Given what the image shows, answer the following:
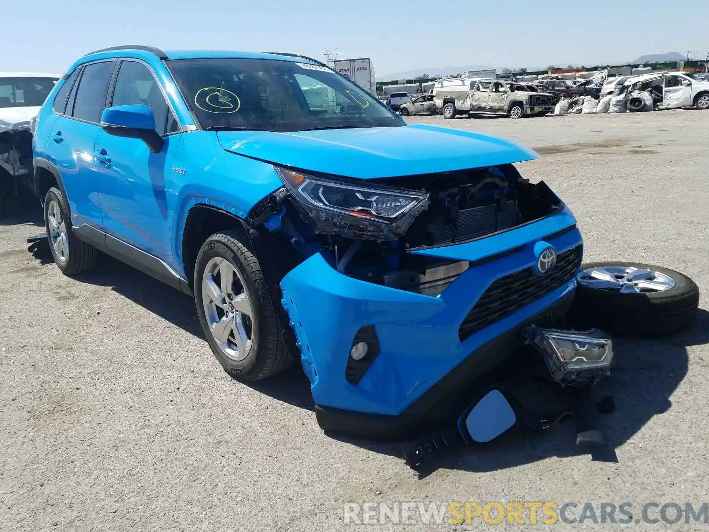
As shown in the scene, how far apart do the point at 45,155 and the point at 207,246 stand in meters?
2.91

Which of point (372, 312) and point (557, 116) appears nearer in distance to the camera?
point (372, 312)

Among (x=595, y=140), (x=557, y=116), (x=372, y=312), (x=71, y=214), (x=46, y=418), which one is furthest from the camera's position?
(x=557, y=116)

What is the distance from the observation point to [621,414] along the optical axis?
288 centimetres

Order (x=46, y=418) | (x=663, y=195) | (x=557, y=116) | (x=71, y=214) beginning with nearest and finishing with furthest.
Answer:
(x=46, y=418)
(x=71, y=214)
(x=663, y=195)
(x=557, y=116)

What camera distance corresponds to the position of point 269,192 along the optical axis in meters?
2.78

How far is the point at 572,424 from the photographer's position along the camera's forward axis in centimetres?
284

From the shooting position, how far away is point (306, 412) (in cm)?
310

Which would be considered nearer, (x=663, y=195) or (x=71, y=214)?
(x=71, y=214)

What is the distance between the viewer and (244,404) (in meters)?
3.21

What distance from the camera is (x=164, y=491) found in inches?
100

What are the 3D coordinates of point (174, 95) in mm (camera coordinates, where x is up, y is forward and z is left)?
(1031, 3638, 1091)

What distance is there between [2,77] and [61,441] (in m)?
8.45

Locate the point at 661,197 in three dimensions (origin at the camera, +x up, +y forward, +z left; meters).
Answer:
(0.89, 7.80, -3.97)

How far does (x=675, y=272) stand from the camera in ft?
12.9

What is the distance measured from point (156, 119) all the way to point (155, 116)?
0.04 m

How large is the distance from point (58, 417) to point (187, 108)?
1851 millimetres

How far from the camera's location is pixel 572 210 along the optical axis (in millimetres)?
7331

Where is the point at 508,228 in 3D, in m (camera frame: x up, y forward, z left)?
(0.19, 2.96, -0.76)

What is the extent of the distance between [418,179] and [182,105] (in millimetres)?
1561

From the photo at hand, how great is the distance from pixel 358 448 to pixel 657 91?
29.0 metres

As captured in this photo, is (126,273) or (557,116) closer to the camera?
(126,273)

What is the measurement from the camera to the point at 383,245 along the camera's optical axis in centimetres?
267
